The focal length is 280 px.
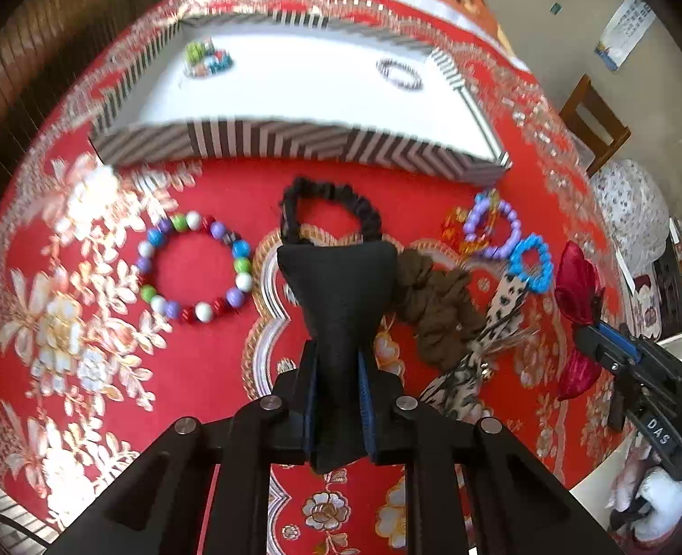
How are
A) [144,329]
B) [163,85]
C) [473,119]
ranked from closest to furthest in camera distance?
[144,329] < [163,85] < [473,119]

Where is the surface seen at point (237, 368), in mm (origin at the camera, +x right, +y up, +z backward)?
(-55, -48, -136)

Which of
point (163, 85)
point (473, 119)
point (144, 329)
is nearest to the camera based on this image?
point (144, 329)

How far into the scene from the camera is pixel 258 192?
0.557 feet

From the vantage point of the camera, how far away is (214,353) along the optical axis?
135 millimetres

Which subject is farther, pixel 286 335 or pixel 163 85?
pixel 163 85

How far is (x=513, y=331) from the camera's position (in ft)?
0.565

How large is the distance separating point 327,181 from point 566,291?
0.545ft

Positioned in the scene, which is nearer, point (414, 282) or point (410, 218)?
point (414, 282)

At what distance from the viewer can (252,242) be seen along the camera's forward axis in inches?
6.26

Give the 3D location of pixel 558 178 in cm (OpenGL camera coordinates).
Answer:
(32.9, 15.2, -30.8)

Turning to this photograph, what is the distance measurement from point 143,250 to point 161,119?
0.405 ft

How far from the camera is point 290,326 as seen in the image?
0.150m

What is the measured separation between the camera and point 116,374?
11.4 centimetres

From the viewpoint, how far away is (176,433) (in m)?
0.060

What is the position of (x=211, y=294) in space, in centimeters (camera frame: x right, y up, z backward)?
(-7.2, -0.9, -14.3)

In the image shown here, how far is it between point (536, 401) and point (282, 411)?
0.731 ft

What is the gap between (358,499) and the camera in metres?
0.126

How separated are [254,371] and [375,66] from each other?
0.328 m

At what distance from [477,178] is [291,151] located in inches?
6.29

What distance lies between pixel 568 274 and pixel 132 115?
1.120ft

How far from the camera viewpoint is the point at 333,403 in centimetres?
10.9
